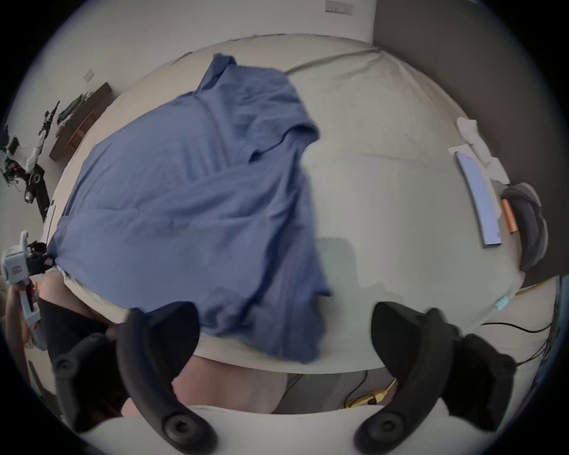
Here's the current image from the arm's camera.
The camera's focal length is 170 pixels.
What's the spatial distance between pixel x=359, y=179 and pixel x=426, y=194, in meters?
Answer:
0.090 m
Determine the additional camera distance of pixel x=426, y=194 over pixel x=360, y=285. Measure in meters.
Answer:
0.021 m
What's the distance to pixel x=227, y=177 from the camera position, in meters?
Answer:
0.168 m
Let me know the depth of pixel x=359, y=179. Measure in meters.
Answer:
0.158 m
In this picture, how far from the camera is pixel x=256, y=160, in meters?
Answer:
0.179 m
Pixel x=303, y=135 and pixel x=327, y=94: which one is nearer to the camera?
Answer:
pixel x=303, y=135
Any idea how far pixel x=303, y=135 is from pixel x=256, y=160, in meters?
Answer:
0.065 m
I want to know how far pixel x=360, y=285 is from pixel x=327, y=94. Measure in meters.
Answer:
0.282 m
